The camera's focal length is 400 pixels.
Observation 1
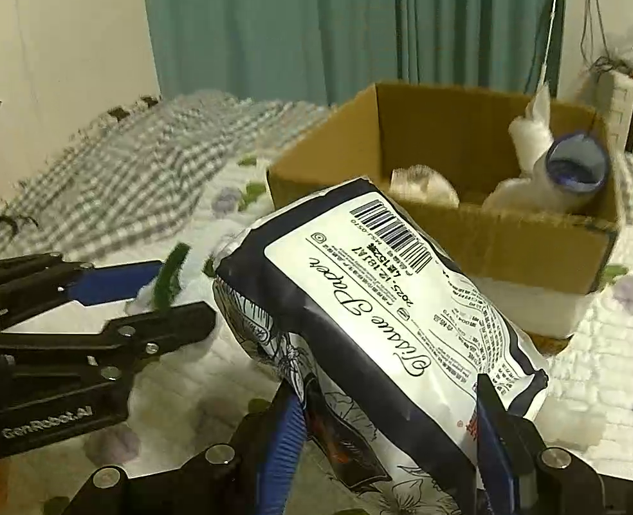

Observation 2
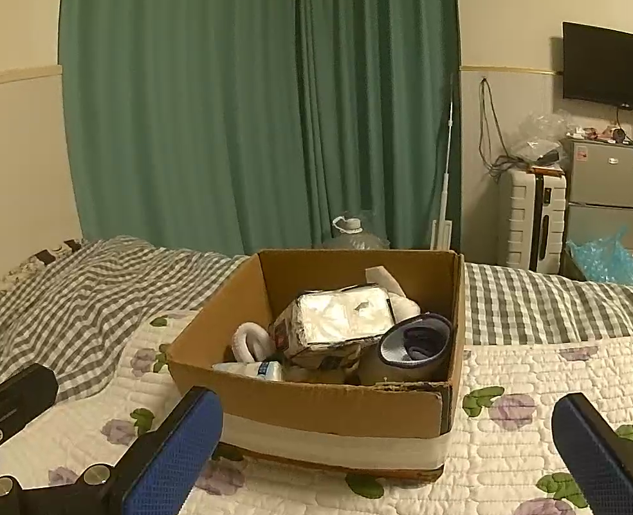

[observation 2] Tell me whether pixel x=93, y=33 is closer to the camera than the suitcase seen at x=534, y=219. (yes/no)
yes
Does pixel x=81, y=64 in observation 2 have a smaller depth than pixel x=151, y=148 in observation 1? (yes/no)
no
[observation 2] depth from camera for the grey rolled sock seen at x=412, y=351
28.1 cm
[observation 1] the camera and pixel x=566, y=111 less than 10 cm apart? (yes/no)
no
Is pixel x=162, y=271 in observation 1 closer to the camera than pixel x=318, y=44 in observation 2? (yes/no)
yes
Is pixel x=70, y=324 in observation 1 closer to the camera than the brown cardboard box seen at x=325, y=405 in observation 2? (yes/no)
no
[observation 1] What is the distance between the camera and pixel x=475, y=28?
175.8 cm
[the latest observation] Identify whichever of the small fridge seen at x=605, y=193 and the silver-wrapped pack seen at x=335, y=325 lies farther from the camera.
the small fridge
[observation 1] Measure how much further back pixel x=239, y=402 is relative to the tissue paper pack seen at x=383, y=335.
14.8 cm
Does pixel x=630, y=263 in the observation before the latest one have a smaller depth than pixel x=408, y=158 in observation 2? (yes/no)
yes
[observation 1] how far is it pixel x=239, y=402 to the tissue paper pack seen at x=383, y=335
18.0 cm
